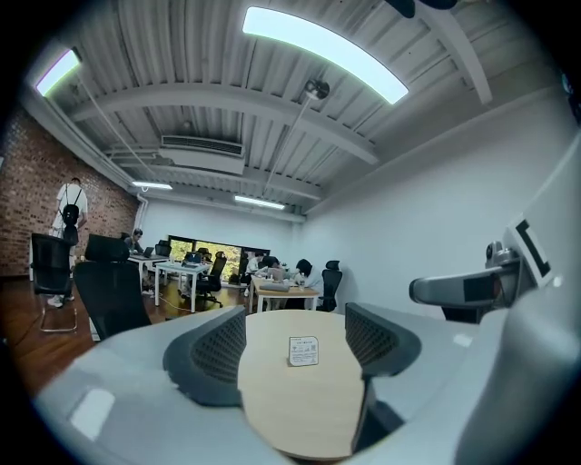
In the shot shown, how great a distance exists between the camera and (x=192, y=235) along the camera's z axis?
3623 millimetres

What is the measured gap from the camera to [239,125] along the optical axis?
1592 mm

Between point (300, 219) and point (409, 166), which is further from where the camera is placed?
point (300, 219)

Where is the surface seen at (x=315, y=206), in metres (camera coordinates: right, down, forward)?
(0.520, -0.768, 3.383)

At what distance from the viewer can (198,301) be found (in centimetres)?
223.6

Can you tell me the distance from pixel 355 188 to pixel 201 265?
3328 mm

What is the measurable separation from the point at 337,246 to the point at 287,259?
2.39 meters

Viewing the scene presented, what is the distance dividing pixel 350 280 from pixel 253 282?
1.50 metres

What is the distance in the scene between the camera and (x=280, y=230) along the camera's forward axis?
180.74 inches

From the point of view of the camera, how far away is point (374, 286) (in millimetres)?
1650

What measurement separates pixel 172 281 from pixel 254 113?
4224 mm

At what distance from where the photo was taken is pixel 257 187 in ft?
11.39

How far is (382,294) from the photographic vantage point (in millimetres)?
1511

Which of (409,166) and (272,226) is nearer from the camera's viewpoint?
(409,166)

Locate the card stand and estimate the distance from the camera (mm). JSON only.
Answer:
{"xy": [303, 350], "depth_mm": 435}

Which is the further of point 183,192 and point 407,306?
point 183,192

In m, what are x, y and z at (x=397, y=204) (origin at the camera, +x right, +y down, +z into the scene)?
(1.304, -0.414, 1.495)

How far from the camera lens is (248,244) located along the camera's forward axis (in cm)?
423.0
